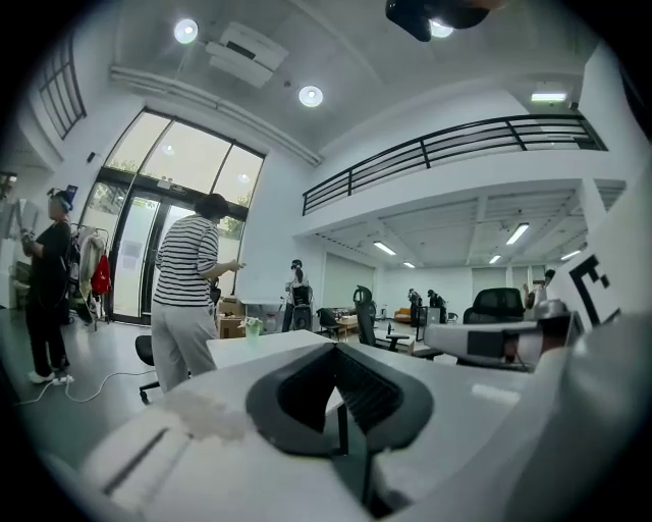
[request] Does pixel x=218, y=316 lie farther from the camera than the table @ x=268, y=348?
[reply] Yes.
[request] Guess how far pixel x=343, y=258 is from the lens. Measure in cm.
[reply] Somewhere near 498.1 centimetres.
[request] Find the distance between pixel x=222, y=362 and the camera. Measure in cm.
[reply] Around 48.9 centimetres.
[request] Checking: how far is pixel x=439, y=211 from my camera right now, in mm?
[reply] I'd say 2312 millimetres.
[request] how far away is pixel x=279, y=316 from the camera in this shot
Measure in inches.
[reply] It's about 117.6 inches away.
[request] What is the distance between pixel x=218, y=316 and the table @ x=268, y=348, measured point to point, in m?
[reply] Around 2.042 metres, point to point.
